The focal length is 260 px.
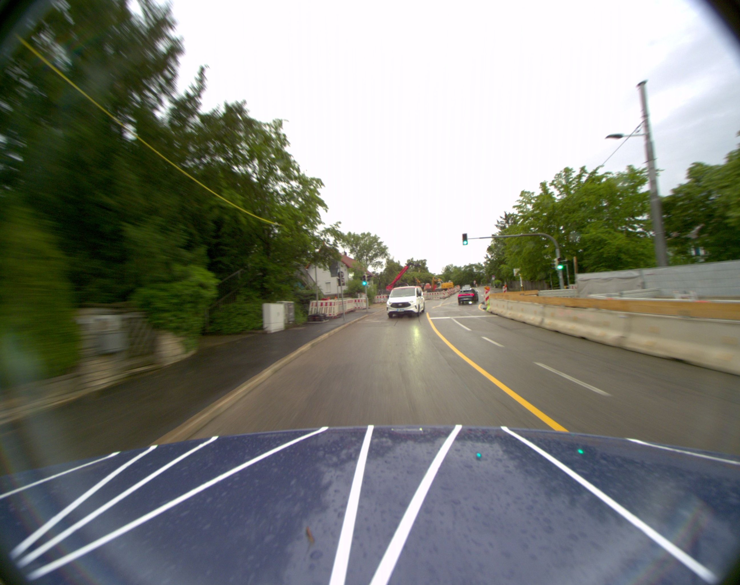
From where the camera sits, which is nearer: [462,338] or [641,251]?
[462,338]

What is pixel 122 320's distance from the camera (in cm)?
512

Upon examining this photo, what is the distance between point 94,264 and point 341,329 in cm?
810

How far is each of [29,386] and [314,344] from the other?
18.2 ft

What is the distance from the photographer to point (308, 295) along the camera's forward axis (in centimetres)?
1682

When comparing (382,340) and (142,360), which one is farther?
(382,340)

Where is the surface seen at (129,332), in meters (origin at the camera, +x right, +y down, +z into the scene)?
(-4.89, 0.74, 5.25)

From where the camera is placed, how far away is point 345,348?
8.03 meters

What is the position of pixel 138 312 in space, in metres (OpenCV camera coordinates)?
(-5.06, 0.37, 5.64)

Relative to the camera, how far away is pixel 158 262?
5430 millimetres

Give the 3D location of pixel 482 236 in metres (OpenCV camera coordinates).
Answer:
(8.91, -4.70, 20.84)

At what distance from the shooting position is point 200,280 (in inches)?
263

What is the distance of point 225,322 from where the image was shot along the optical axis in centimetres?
1093

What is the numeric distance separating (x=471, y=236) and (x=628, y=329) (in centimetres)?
1632

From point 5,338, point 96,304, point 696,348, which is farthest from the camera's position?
point 96,304

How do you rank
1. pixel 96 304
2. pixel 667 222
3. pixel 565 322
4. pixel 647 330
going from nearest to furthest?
pixel 647 330, pixel 96 304, pixel 565 322, pixel 667 222

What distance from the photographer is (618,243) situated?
17226 mm

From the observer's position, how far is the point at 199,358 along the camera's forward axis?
23.1 ft

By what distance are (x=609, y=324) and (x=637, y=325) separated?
2.28ft

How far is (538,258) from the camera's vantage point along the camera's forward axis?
25012 mm

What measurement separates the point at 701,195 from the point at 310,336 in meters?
18.4

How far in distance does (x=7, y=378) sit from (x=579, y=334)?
11360 millimetres

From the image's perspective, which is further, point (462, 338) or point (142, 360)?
point (462, 338)
